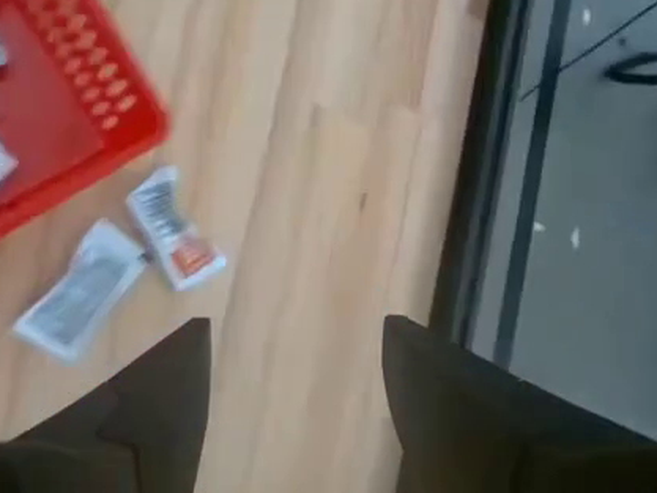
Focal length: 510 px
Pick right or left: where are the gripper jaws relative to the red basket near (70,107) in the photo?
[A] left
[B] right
B
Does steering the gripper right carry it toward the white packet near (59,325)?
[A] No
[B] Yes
A
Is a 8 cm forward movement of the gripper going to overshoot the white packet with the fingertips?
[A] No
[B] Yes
A
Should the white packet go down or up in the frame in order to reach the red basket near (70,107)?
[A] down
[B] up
B
